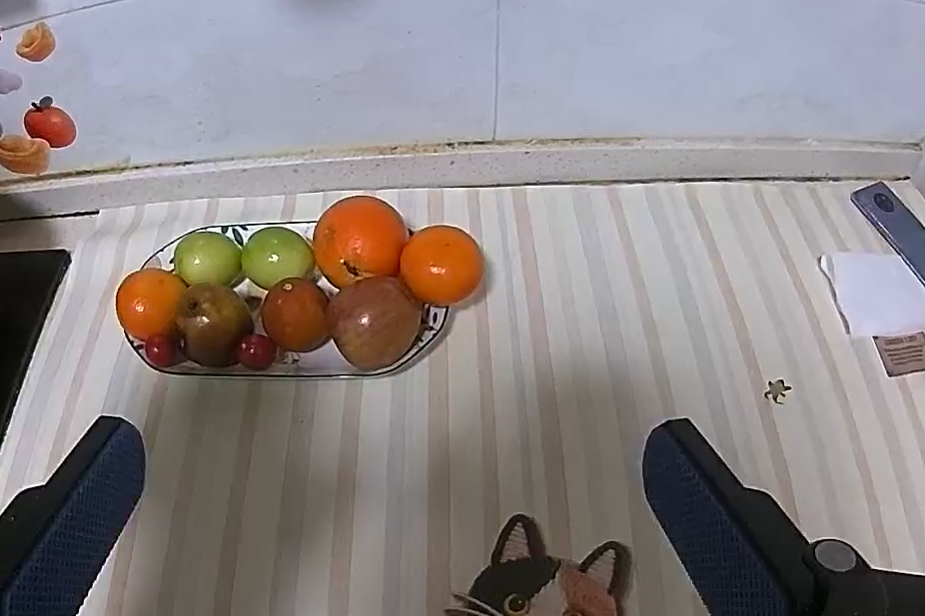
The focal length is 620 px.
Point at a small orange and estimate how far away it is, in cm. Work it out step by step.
Pixel: (443, 261)
Edge pixels: (400, 265), (483, 265)
Size in the image = 483 - 400 = 83 px
Real size: about 6.1 cm
Depth = focal length * real size / size in the image = 620 * 6.1 / 83 = 45.6 cm
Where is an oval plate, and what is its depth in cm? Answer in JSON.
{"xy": [321, 364], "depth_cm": 46.4}
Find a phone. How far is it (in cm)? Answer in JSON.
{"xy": [886, 212], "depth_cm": 52.3}
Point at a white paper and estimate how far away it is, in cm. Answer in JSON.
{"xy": [881, 297], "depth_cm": 45.7}
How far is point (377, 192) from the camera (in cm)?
60.2
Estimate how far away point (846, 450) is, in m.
0.372
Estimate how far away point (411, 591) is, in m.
0.353
